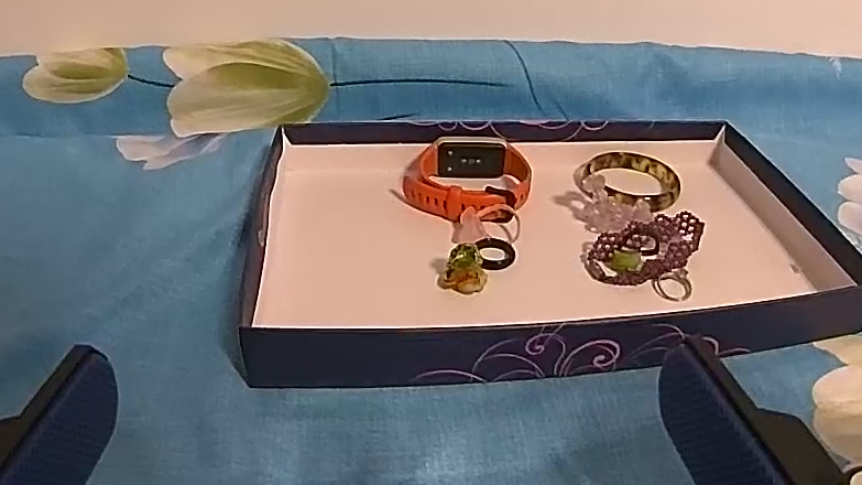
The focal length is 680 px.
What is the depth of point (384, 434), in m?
0.23
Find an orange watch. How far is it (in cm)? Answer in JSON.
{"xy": [433, 187], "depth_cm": 36.6}
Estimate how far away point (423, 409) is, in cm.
24.7
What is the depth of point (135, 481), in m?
0.21
